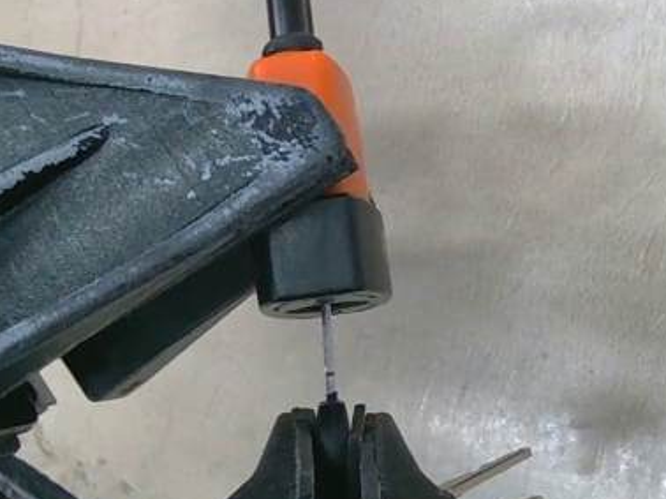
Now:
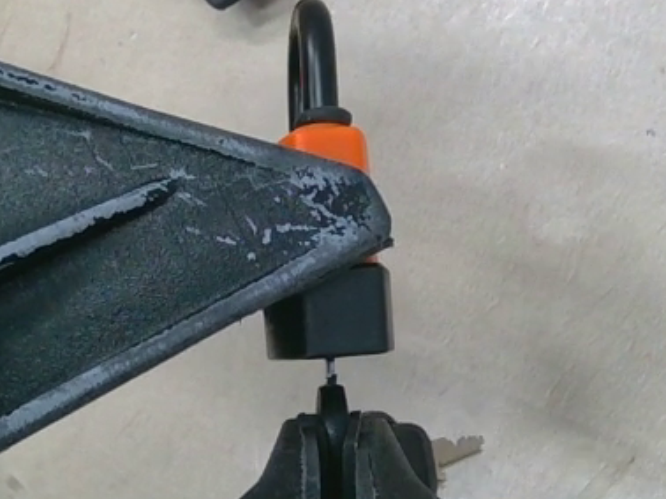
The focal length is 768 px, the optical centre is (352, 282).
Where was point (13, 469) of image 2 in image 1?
[123, 473]
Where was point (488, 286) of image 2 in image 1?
[543, 145]
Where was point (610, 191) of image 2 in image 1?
out of view
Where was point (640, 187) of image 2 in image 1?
out of view
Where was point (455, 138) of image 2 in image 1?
out of view
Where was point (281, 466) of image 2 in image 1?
on the gripper
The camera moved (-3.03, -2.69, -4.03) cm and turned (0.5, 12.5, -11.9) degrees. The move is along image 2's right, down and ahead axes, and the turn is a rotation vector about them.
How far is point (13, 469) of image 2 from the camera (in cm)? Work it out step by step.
Same point in image 1: (123, 473)
Lens distortion: small
Without the rotation = (123, 473) rotated by (-0.5, -12.5, 11.9) degrees = (-116, 425)
Parallax in x = -116 − 13 = -129 px
Pixels from centre = -116 − 352 = -468 px
Depth = (focal length × move right − pixels from centre × move ahead) ÷ parallax = (768 × (-3.03) − (-468) × (-4.03)) ÷ (-129) = (-2327.04 − 1886.04) ÷ (-129) = -4213.08 ÷ (-129) = 32.7 cm
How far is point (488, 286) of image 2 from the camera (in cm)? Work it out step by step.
Same point in image 1: (543, 145)
Lens distortion: small
Without the rotation = (543, 145) rotated by (-0.5, -12.5, 11.9) degrees = (395, 180)
Parallax in y = 180 − 286 = -106 px
Pixels from centre = 180 − 282 = -102 px
Depth = (focal length × move down − pixels from centre × move ahead) ÷ parallax = (768 × (-2.69) − (-102) × (-4.03)) ÷ (-106) = (-2065.92 − 411.06) ÷ (-106) = -2476.98 ÷ (-106) = 23.4 cm
